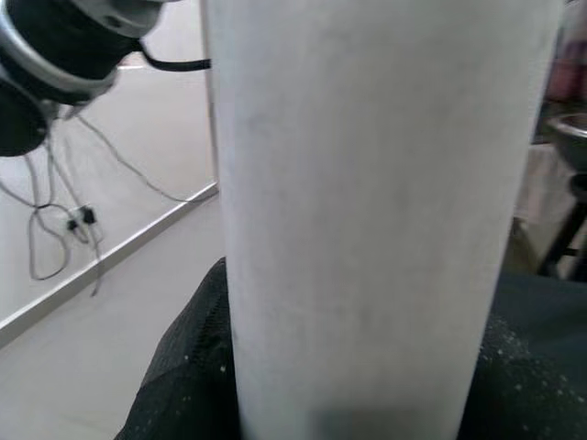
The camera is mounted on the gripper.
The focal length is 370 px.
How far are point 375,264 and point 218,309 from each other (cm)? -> It's about 3.3 centimeters.
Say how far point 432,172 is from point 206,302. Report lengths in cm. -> The distance is about 4.7 centimeters.
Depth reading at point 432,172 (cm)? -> About 4.5 centimeters from the camera.
